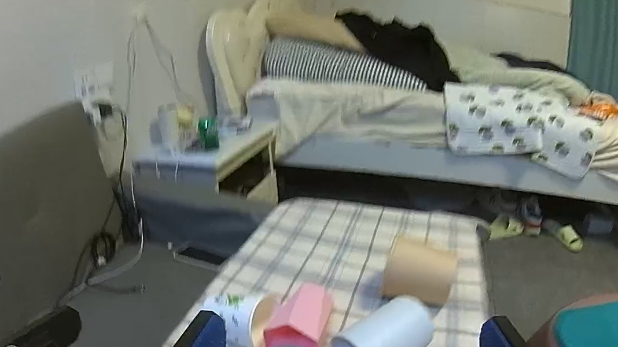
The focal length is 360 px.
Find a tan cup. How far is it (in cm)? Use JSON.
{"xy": [419, 273], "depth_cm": 44.2}
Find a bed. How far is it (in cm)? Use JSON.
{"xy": [441, 131], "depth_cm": 139.5}
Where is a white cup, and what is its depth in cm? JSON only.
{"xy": [383, 345], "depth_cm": 34.2}
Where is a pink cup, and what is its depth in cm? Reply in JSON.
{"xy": [297, 319], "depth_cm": 37.0}
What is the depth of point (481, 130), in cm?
133.7
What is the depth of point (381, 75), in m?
1.497
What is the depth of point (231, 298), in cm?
39.5
